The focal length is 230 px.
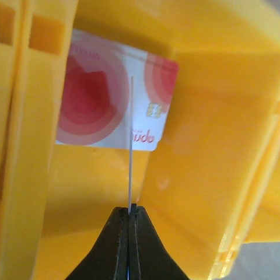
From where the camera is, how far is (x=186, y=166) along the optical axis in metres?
0.15

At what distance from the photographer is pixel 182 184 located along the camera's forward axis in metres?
0.16

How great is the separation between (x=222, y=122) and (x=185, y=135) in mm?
28

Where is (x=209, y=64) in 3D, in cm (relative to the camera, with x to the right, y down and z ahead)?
(4.3, -4.6, 14.1)

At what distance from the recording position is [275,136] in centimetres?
12.1

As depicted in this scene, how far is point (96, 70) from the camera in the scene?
0.12 metres

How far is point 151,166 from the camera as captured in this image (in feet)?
0.59

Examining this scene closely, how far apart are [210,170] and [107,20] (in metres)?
0.10

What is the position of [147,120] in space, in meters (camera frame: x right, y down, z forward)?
(0.005, -0.013, 0.147)

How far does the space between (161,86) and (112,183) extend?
78 mm

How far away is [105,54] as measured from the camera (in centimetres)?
11.7

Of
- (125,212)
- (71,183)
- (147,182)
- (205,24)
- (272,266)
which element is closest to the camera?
(125,212)

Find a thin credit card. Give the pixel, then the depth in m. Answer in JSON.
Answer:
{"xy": [98, 93], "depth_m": 0.122}

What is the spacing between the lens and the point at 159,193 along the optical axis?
0.567 feet

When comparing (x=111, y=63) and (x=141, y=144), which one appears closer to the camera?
(x=111, y=63)

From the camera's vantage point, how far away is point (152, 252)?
0.199 feet

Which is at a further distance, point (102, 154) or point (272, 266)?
point (272, 266)

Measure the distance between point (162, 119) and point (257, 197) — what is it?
72 mm
